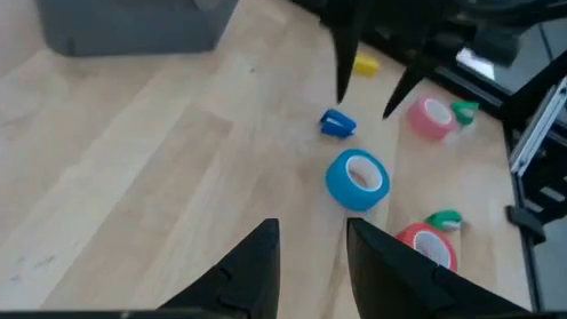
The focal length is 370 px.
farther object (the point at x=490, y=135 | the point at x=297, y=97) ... The point at x=490, y=135
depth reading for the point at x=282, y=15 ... 53.3 centimetres
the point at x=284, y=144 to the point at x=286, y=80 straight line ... 10.1 centimetres
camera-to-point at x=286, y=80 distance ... 45.3 centimetres
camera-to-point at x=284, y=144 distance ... 39.2 centimetres
